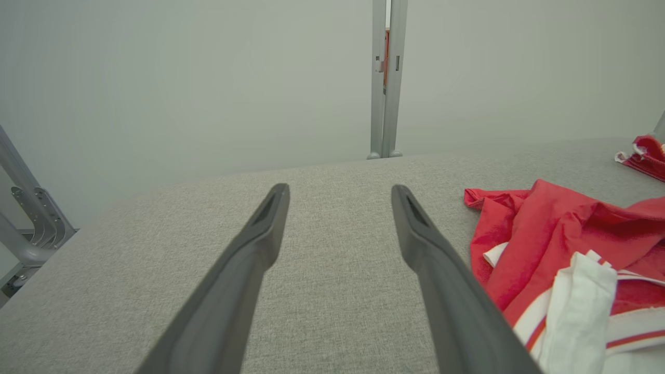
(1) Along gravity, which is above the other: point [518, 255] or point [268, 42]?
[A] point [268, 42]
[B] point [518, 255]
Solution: A
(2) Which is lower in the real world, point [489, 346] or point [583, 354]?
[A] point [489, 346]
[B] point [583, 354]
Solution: B
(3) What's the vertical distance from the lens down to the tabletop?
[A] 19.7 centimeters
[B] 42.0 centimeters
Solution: A
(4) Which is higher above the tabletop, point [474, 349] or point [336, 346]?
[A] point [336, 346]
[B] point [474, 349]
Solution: B
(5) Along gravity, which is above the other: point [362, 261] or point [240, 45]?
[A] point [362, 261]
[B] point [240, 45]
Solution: B
